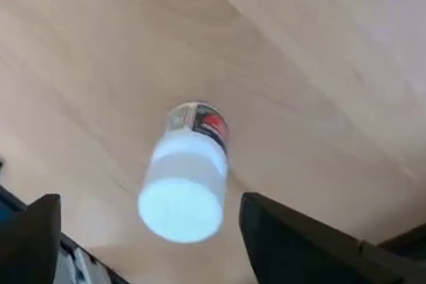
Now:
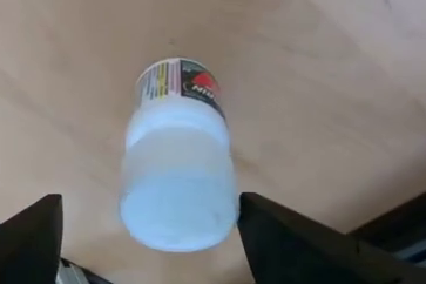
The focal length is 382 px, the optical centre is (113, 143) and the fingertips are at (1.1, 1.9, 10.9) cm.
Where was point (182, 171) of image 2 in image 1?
[185, 179]
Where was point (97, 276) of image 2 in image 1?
[119, 276]
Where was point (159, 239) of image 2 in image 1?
[168, 232]
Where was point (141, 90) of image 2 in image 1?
[167, 123]
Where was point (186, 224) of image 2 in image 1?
[188, 222]
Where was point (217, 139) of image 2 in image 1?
[216, 164]
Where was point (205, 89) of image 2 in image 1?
[212, 127]
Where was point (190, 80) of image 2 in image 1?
[201, 119]
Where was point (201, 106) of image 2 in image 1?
[207, 139]
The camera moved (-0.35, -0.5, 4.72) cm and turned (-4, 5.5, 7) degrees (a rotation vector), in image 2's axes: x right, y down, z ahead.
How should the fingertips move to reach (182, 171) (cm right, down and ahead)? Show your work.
Same point in image 1: (185, 179)
Lens distortion: small
Corrected for the turn = (185, 179) rotated by (4, -5.5, -7) degrees = (150, 145)
Shift in x = 150 - 182 = -32 px
Pixels from centre = 150 - 113 = 37 px
Depth = (focal length * move right - pixels from centre * move ahead) / shift = (382 * (-0.35) - 37 * 4.72) / (-32) = (-133.7 - 174.64) / (-32) = -308.34 / (-32) = 9.6 cm
Right of the camera = (x - centre x) * depth / focal length = (182 - 113) * 9.6 / 382 = 1.7 cm
Down from the camera = (y - centre y) * depth / focal length = (171 - 143) * 9.6 / 382 = 0.7 cm
From the fingertips = (right, down, depth) - fingertips = (1.7, 0.7, 9.6) - (1.1, 1.9, 10.9) = (0.6, -1.2, -1.3) cm
Between the fingers? maybe
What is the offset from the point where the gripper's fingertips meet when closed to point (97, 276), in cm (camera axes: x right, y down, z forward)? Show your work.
Same point in image 1: (119, 276)
Lens distortion: small
Corrected for the turn = (119, 276) rotated by (4, -5.5, -7) degrees = (97, 247)
Shift in y = 247 - 276 = -29 px
Pixels from centre = 247 - 143 = 104 px
Depth = (focal length * move down - pixels from centre * move ahead) / shift = (382 * (-0.5) - 104 * 4.72) / (-29) = (-191 - 490.88) / (-29) = -681.88 / (-29) = 23.5 cm
Right of the camera = (x - centre x) * depth / focal length = (97 - 113) * 23.5 / 382 = -1.0 cm
Down from the camera = (y - centre y) * depth / focal length = (276 - 143) * 23.5 / 382 = 8.2 cm
From the fingertips = (right, down, depth) - fingertips = (-1.0, 8.2, 23.5) - (1.1, 1.9, 10.9) = (-2.1, 6.3, 12.6) cm
Between the fingers? no
